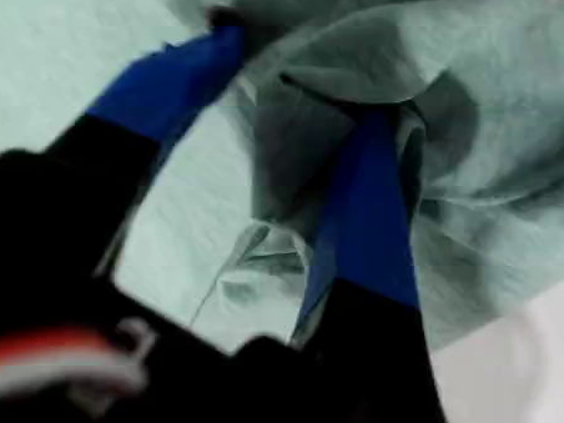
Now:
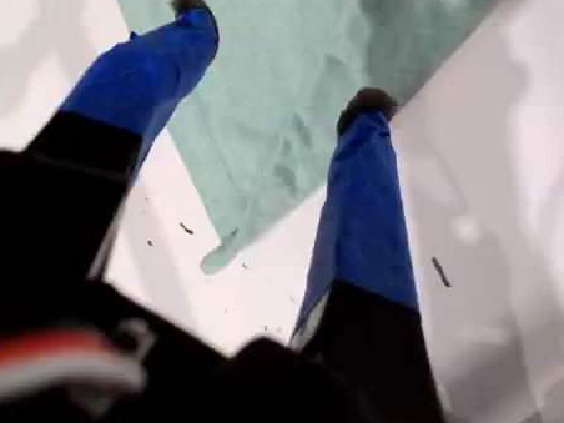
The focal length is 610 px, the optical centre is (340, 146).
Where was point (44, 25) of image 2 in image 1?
out of view
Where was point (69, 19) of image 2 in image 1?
out of view
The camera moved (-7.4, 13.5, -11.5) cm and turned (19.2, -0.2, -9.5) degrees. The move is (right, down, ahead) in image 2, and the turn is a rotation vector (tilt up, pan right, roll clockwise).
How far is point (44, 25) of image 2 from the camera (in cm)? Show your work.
Same point in image 1: out of view, so can't triangulate
Depth by eye ≈ 40.3 cm
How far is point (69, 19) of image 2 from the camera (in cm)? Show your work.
Same point in image 1: out of view, so can't triangulate
Depth by eye ≈ 39.3 cm
